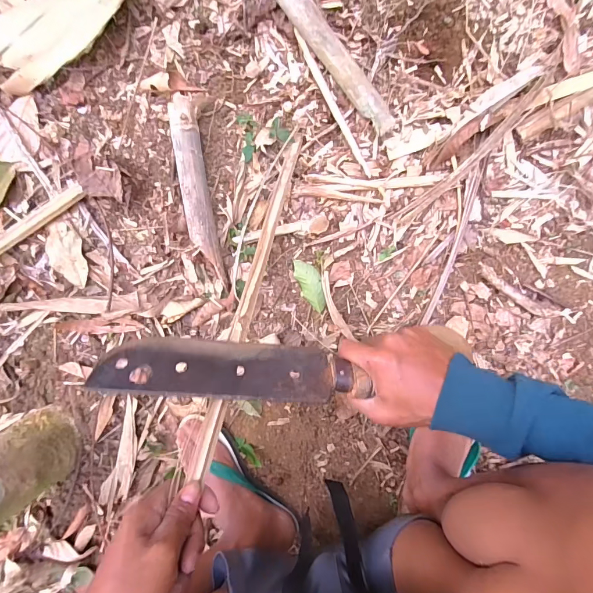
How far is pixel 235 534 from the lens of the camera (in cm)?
49.7

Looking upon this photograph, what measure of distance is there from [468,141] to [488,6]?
0.554 feet

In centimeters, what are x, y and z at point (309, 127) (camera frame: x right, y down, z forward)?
(1.9, -24.0, 52.3)

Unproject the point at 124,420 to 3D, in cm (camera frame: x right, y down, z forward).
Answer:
(-27.5, 19.9, 59.0)

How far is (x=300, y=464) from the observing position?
56.7cm

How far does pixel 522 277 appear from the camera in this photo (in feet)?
1.72

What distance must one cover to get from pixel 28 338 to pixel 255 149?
0.48 meters

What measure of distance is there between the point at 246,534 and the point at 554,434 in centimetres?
40.4

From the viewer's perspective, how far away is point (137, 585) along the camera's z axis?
0.24 m

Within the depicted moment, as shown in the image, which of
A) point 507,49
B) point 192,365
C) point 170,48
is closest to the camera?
point 192,365

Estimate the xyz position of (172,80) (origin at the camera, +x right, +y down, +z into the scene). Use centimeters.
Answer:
(-18.0, -31.2, 53.4)

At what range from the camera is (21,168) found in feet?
1.88

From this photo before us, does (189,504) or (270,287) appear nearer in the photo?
(189,504)

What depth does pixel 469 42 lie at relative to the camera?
19.21 inches

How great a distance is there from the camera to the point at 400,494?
55.1cm

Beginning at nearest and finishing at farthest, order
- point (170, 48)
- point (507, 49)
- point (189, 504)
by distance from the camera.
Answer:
point (189, 504)
point (507, 49)
point (170, 48)

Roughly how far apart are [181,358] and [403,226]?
0.36 m

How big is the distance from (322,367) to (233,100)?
0.41 m

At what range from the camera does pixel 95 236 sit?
1.920ft

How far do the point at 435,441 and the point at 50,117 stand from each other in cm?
73.1

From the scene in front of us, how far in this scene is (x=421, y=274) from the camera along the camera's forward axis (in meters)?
0.54

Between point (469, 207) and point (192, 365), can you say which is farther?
point (469, 207)
